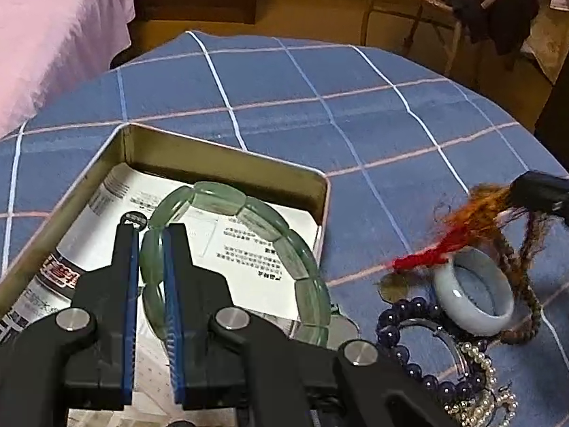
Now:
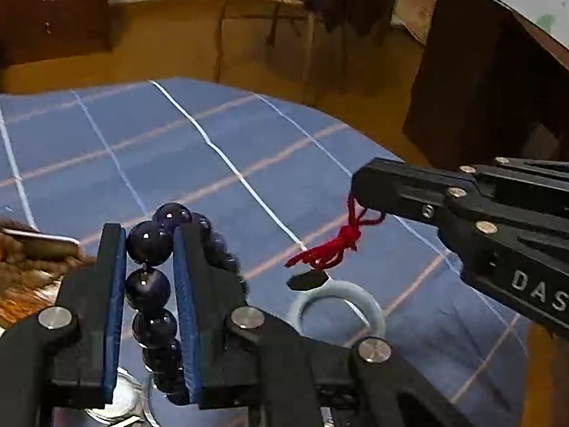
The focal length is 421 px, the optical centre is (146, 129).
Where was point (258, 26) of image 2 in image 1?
[401, 26]
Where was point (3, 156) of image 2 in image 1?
[211, 84]
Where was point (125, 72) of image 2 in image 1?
hidden
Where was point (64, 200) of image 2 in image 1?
[279, 138]
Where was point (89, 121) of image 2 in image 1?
[296, 68]
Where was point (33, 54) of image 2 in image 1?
[176, 13]
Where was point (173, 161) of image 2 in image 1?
[380, 121]
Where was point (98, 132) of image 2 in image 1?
[307, 80]
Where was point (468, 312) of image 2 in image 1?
out of view
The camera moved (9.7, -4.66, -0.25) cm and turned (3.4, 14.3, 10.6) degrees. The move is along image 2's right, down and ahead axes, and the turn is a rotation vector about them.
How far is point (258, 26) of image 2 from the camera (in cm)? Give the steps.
Match in image 1: (401, 26)
Lens distortion: too large to triangulate
Estimated depth ≈ 206.7 cm
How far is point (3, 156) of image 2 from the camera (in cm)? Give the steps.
Match in image 1: (211, 84)
Lens distortion: too large to triangulate
Estimated depth ≈ 39.9 cm
